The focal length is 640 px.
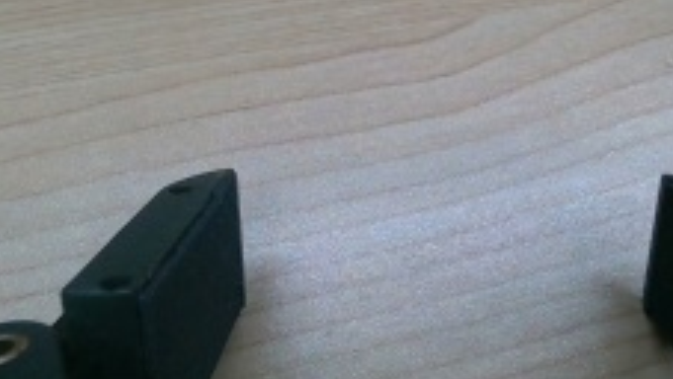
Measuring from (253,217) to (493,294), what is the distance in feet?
0.141

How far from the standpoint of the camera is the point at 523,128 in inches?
4.70

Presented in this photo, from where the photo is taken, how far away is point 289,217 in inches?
4.45

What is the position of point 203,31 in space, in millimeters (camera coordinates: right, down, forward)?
(-27, -33, 135)

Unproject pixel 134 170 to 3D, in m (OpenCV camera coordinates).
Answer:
(-0.036, -0.004, 0.119)

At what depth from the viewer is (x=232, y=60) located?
0.428ft

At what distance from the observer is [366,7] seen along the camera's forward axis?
136 mm

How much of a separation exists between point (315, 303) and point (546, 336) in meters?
0.037

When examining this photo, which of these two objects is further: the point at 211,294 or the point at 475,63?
the point at 475,63

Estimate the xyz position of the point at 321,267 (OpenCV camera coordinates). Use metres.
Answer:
(-0.002, 0.013, 0.108)

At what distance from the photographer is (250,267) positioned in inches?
4.29

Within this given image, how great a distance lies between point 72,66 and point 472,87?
0.262ft

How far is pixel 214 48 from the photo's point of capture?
13.2cm

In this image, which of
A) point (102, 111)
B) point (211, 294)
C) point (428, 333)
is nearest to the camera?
point (211, 294)

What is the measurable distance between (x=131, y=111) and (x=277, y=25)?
34 mm

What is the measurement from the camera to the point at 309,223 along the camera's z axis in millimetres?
112

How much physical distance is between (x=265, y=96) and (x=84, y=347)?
0.229 ft

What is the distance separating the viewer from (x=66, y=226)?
11.5cm

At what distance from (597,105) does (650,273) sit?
0.037m

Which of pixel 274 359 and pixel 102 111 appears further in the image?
pixel 102 111

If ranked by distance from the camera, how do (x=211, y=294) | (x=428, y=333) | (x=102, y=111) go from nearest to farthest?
(x=211, y=294) → (x=428, y=333) → (x=102, y=111)

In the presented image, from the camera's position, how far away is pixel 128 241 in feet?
0.243

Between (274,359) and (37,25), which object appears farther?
(37,25)
